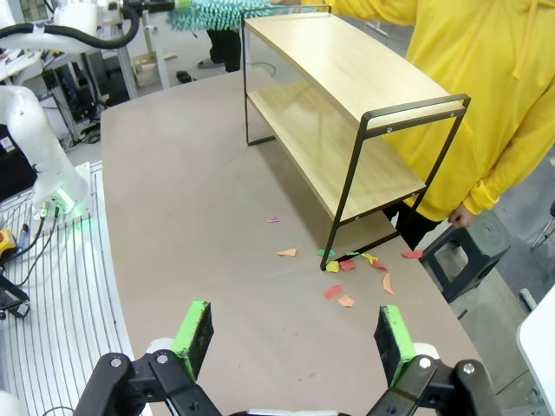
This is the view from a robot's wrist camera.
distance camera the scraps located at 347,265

Maybe 581 millimeters.

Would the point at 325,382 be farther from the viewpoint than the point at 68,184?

nope

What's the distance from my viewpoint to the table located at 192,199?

Roughly 729 millimeters from the viewpoint.

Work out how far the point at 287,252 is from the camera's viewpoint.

614 millimeters, roughly.

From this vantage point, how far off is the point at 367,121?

289 millimeters, roughly.

